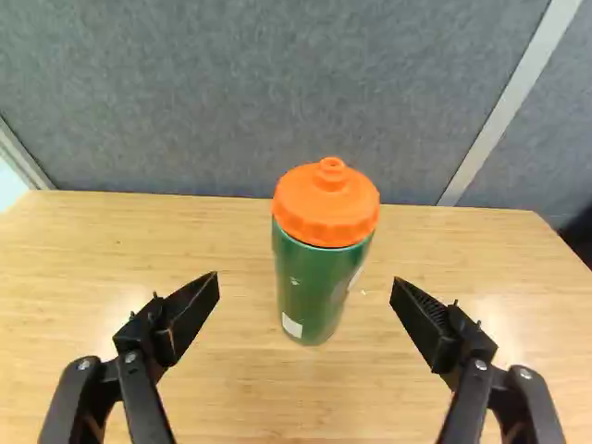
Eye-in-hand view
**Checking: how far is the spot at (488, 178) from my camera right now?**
17.0 inches

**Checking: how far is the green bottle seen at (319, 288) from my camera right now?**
6.1 inches

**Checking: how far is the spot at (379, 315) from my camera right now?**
11.2 inches

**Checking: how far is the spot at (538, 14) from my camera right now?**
10.0 inches

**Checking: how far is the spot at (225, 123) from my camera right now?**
14.1 inches

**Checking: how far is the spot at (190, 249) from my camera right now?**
13.6 inches

